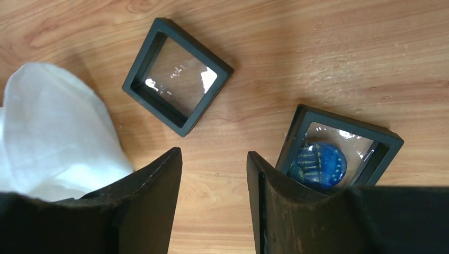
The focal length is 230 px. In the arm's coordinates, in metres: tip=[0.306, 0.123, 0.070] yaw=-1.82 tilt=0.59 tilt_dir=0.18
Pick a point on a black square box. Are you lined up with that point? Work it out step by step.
Black square box: pixel (177, 100)
Going straight down, the gripper lands at: (233, 124)
Gap right in the picture ≈ -0.052 m
Gap up in the picture ≈ 0.019 m
Picture right, in the arm's axes = (cos(yaw), sin(yaw)) = (cos(-1.82), sin(-1.82)) = (-0.247, -0.969)
Picture up, in the arm's axes = (-sin(yaw), cos(yaw)) = (0.969, -0.247)
Move = gap right × picture right + gap up × picture up = -0.052 × (-0.247, -0.969) + 0.019 × (0.969, -0.247) = (0.031, 0.046) m
New position = tip + move = (0.306, 0.123) + (0.031, 0.046) = (0.337, 0.169) m
Length of the move = √(0.031² + 0.046²) = 0.055 m
Lined up (within 0.02 m)? 0.055 ≥ 0.02, so no
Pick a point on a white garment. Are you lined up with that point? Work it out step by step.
White garment: pixel (63, 158)
Going straight down, the gripper lands at: (233, 124)
Gap right in the picture ≈ -0.126 m
Gap up in the picture ≈ -0.018 m
Picture right, in the arm's axes = (cos(yaw), sin(yaw)) = (cos(-1.82), sin(-1.82)) = (-0.247, -0.969)
Picture up, in the arm's axes = (-sin(yaw), cos(yaw)) = (0.969, -0.247)
Move = gap right × picture right + gap up × picture up = -0.126 × (-0.247, -0.969) + (-0.018) × (0.969, -0.247) = (0.014, 0.127) m
New position = tip + move = (0.306, 0.123) + (0.014, 0.127) = (0.320, 0.250) m
Length of the move = √(0.014² + 0.127²) = 0.128 m
Lined up (within 0.02 m)? 0.128 ≥ 0.02, so no
